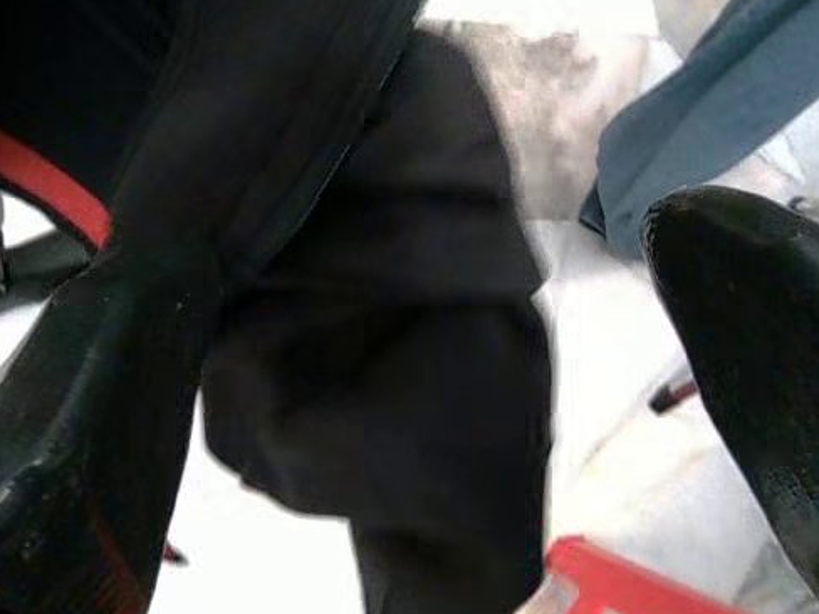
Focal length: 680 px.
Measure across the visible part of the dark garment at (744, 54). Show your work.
True size ≈ 9.5 cm
Opposite edges: (716, 21), (796, 114)
Size in pixels = √((796 - 716)² + (114 - 21)²) = 123 px
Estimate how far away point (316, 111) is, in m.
0.101
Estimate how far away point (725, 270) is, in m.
0.084
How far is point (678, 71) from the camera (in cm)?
58.4
